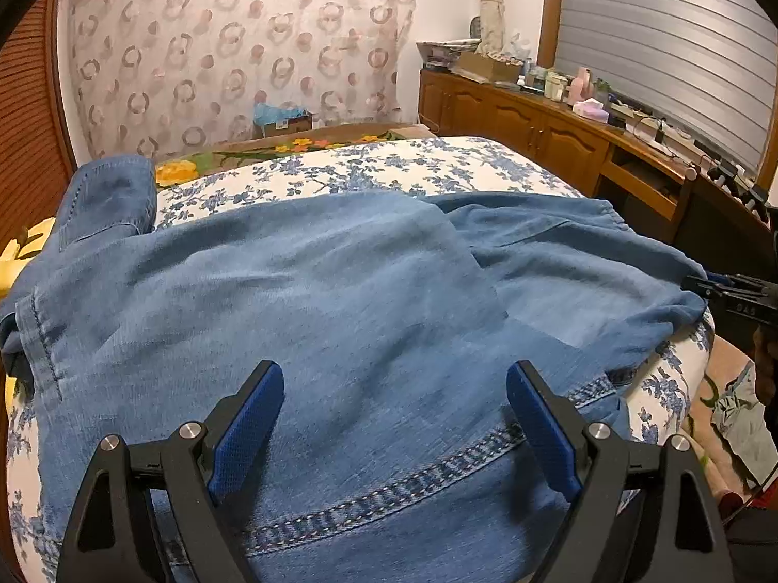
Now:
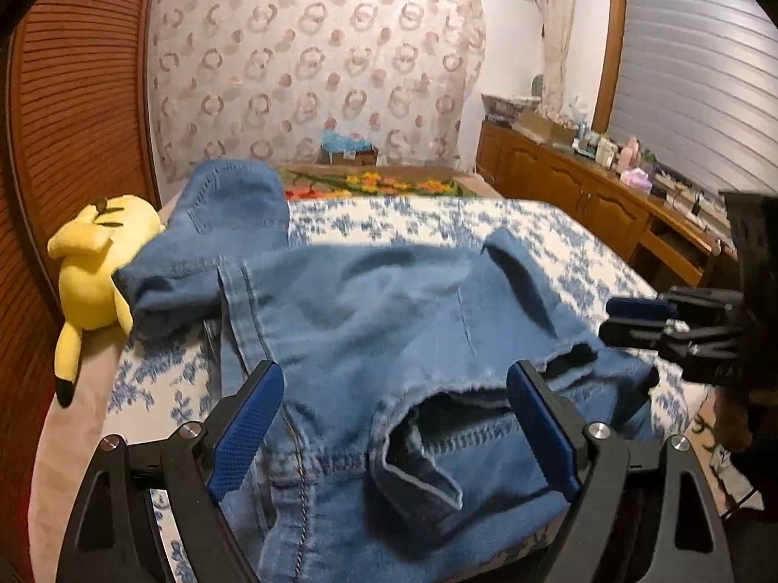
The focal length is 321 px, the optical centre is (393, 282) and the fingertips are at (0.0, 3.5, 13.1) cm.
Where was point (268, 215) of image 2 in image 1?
[119, 214]
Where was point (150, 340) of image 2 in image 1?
[28, 383]
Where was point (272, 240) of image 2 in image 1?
[107, 243]
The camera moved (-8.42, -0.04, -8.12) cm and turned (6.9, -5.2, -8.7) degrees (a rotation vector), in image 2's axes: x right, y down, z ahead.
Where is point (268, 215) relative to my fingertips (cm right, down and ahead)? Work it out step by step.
Match in image 1: (119, 214)
Lens distortion: too large to triangulate
Estimated depth ≈ 31.5 cm
Right of the camera ≈ -13.2 cm
Down from the camera ≈ -7.1 cm
Offset = (right, down, depth) - fingertips = (-13.2, -7.1, 31.5) - (0.0, 3.5, 13.1) = (-13.2, -10.6, 18.4) cm
Between the fingers? no
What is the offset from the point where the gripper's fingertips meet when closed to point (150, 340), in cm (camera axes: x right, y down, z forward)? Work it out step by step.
Match in image 1: (28, 383)
Lens distortion: too large to triangulate
Estimated depth ≈ 21.1 cm
Right of the camera ≈ -20.7 cm
Down from the camera ≈ 4.9 cm
Offset = (right, down, depth) - fingertips = (-20.7, 4.9, 21.1) - (0.0, 3.5, 13.1) = (-20.7, 1.4, 8.0) cm
Between the fingers? no
